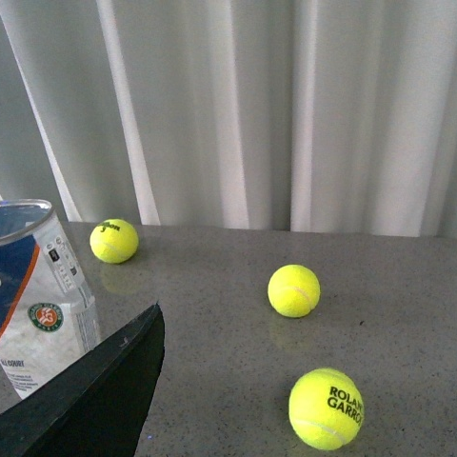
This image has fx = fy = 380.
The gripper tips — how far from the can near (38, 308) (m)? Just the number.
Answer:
0.238
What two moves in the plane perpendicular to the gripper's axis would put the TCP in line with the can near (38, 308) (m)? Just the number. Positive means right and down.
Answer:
[-0.177, +0.104]
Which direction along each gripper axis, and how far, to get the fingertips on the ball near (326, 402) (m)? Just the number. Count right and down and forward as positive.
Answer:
[+0.026, +0.210, +0.126]
